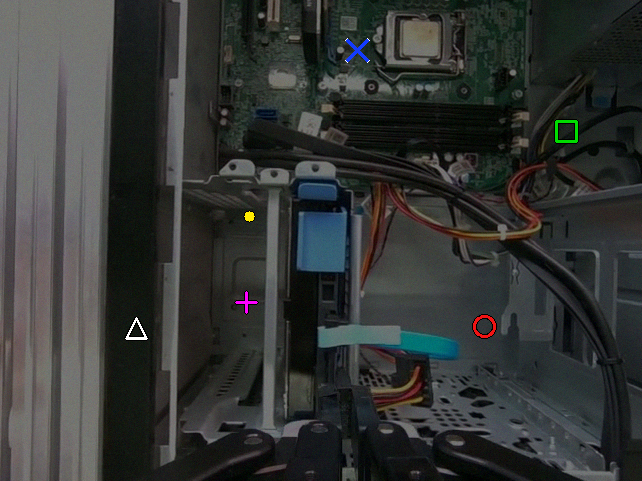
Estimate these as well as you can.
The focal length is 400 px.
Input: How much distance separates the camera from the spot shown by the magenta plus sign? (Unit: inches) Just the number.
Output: 12.8
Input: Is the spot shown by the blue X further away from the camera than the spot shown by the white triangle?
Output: Yes
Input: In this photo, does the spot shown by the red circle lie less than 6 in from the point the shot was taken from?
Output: No
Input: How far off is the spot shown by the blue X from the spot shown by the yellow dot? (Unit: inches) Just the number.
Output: 6.3
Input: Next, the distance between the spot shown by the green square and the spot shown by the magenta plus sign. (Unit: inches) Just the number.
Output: 11.8
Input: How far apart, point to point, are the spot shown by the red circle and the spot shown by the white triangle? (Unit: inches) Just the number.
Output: 11.0
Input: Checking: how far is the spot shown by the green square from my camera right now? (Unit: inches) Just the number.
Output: 12.8
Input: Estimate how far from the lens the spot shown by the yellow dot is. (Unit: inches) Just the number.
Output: 12.8
